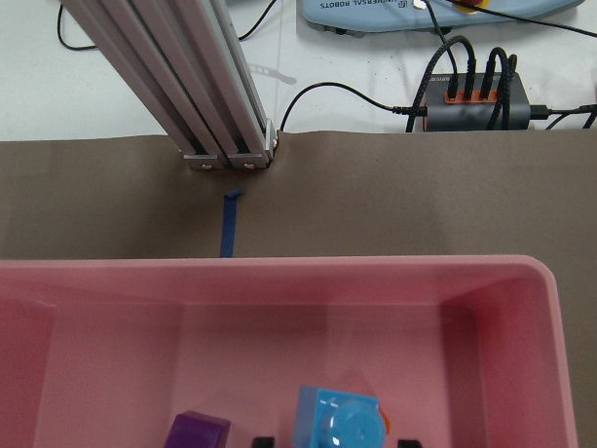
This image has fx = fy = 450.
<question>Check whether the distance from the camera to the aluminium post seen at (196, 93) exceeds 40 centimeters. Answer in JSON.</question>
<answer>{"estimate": false}</answer>
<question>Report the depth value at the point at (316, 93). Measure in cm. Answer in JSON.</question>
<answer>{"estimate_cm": 48.8}</answer>
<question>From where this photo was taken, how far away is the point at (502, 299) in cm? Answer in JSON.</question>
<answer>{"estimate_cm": 25.2}</answer>
